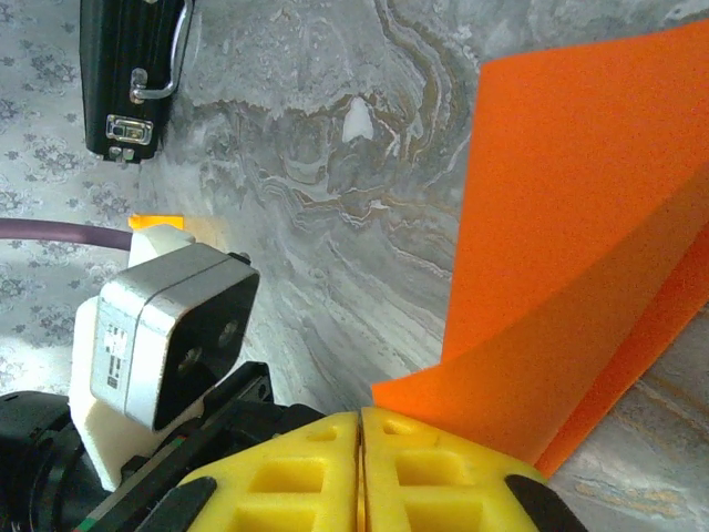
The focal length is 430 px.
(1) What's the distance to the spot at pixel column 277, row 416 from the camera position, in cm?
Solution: 15.8 cm, roughly.
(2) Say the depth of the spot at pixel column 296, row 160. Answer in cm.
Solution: About 22.0 cm from the camera.
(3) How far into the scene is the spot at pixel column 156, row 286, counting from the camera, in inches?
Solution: Looks like 4.2 in.
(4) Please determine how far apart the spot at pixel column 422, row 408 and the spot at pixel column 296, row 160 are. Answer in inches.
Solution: About 6.5 in.
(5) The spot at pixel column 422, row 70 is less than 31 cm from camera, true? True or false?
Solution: True
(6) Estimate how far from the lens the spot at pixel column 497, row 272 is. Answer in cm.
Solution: I'd estimate 12.1 cm.
